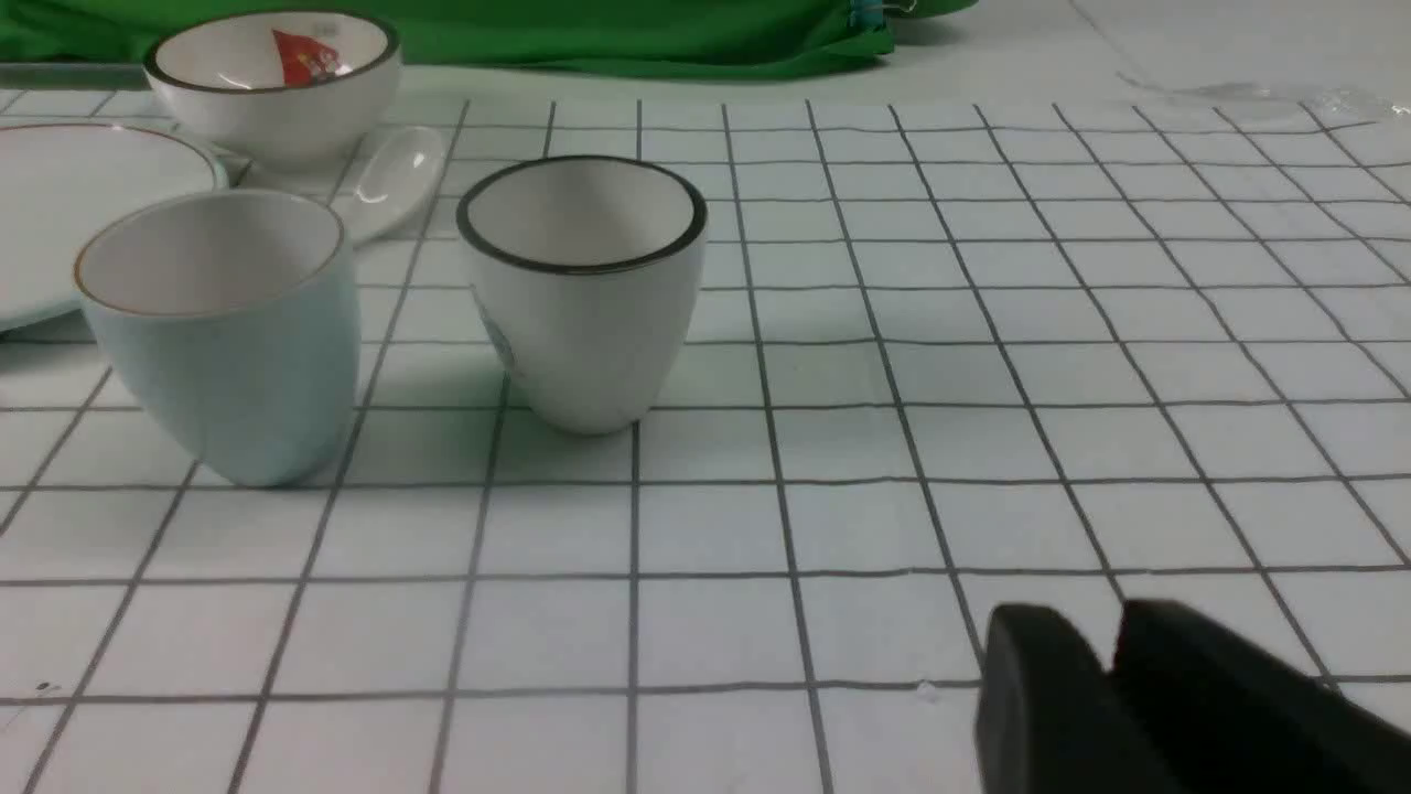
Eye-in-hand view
Suppose the camera sits at the origin with axes x right, y down, z forward. Where, in inches, is the cup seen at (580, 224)?
Answer:
(-2.0, -2.6, 13.6)
